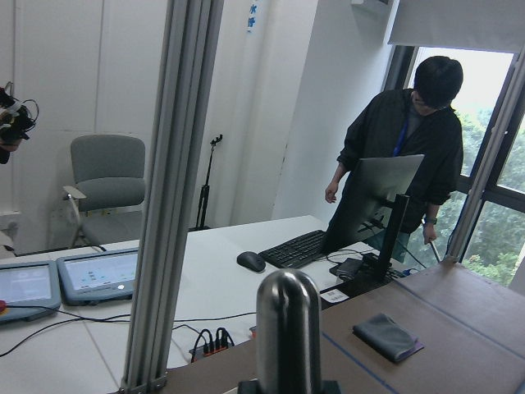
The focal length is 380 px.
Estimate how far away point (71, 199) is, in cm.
207.7
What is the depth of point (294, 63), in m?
2.277
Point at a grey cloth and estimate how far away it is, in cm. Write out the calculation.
Position in the image: (380, 332)
Endpoints: (366, 321), (409, 354)
Size in pixels = sqrt((409 - 366)^2 + (354 - 321)^2) = 54 px
Physical size ≈ 11.6 cm
Distance = focal length * physical size / size in pixels = 380 * 11.6 / 54 = 81.6 cm
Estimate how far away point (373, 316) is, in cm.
93.4
